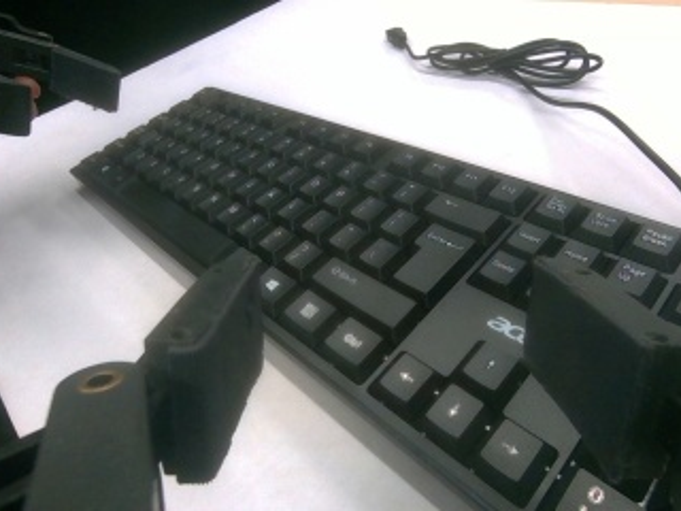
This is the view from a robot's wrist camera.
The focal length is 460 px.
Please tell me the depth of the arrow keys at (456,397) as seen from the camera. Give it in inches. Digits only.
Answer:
5.5
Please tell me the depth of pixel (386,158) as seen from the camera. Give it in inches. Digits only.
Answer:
9.6
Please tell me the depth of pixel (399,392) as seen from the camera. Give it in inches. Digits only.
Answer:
5.7
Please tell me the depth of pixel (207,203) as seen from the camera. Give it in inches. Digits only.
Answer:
9.8
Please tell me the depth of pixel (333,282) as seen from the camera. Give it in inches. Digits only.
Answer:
7.3
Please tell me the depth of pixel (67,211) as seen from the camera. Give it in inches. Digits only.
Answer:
12.4
